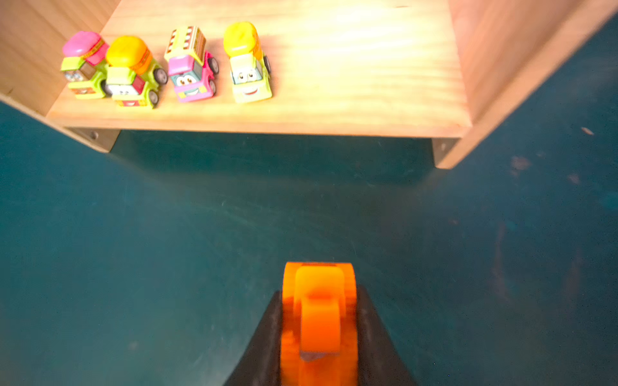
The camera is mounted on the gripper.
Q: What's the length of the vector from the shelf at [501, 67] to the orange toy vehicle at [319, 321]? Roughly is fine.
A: approximately 16 cm
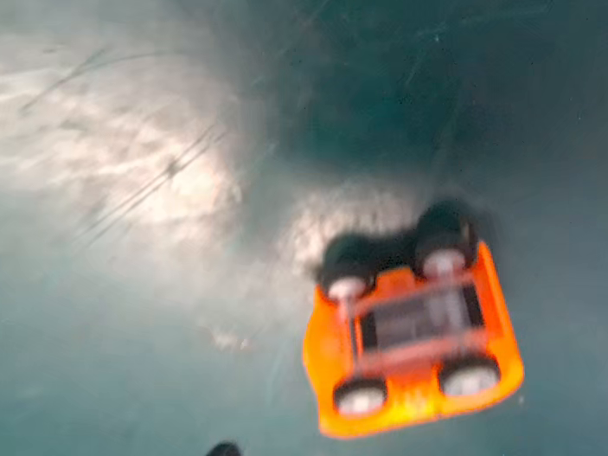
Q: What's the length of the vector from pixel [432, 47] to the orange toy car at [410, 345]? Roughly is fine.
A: approximately 6 cm
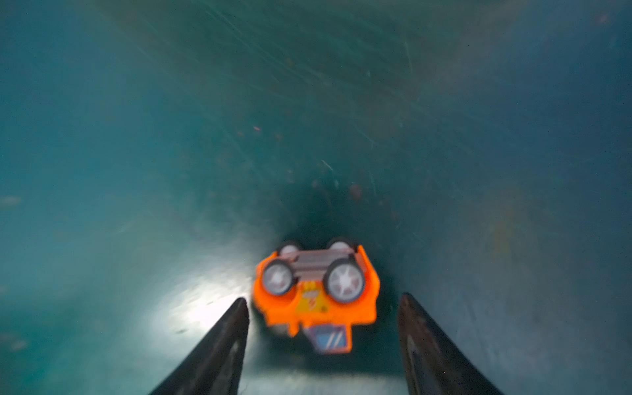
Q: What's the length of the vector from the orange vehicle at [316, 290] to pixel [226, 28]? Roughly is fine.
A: approximately 12 cm
